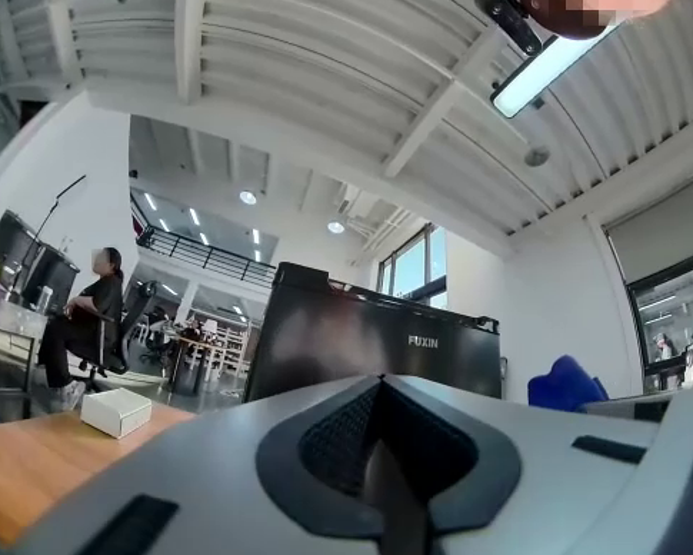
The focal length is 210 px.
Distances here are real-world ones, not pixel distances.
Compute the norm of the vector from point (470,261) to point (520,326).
1.35 metres

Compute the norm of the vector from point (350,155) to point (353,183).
0.26 metres

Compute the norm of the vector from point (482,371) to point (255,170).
5.52 metres

